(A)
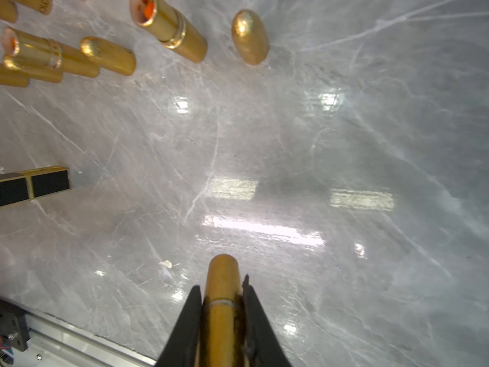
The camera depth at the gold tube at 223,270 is 3.9 inches.
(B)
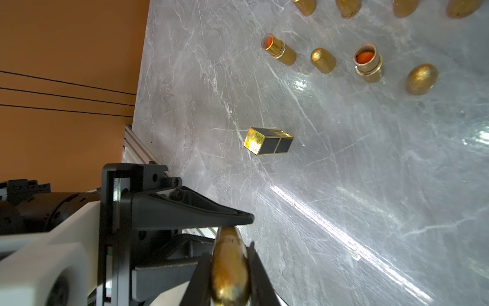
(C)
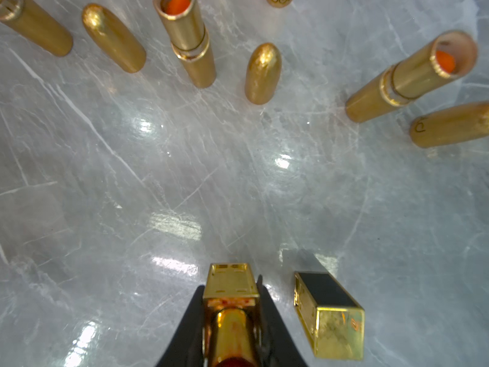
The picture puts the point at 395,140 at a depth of 5.4 inches.
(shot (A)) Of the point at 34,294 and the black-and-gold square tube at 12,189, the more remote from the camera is the point at 34,294.
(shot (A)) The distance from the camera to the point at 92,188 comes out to 7.9 inches.
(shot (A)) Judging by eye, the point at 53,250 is 9.3 inches from the camera.
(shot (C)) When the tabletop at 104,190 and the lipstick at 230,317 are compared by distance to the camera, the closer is the lipstick.
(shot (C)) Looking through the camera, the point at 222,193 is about 5.3 inches away.
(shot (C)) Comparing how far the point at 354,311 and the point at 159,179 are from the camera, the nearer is the point at 354,311.
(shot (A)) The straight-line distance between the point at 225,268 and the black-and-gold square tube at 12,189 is 8.0 inches.
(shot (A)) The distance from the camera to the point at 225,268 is 4.0 inches.
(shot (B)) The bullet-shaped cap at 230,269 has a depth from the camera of 3.1 inches.
